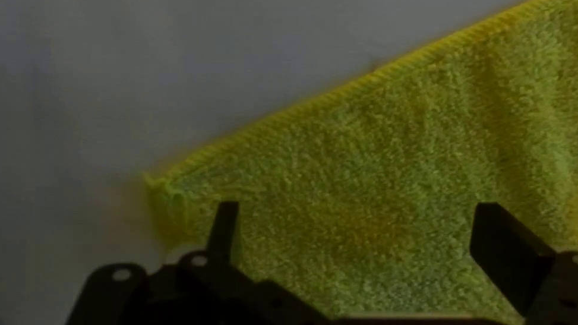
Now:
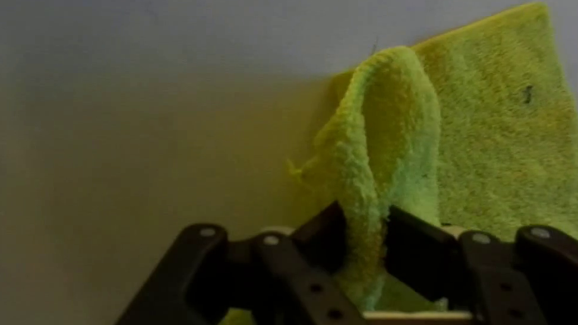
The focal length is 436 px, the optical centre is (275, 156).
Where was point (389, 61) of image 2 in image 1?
moved
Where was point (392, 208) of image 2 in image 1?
on the gripper
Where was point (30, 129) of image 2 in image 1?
[164, 4]
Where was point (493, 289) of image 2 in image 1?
on the gripper
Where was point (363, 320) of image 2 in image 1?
on the gripper
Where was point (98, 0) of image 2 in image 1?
out of view
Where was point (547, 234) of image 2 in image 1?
moved
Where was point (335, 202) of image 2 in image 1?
on the gripper
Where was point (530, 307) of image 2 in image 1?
on the gripper
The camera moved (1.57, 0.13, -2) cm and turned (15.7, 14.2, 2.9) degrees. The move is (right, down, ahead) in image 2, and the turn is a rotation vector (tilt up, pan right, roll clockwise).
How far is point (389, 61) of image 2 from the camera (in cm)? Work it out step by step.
Same point in image 1: it moved, so can't triangulate
Depth by eye ≈ 15.6 cm
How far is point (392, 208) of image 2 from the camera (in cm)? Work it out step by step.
Same point in image 1: it moves with the camera, so can't triangulate
Depth by eye ≈ 14.7 cm
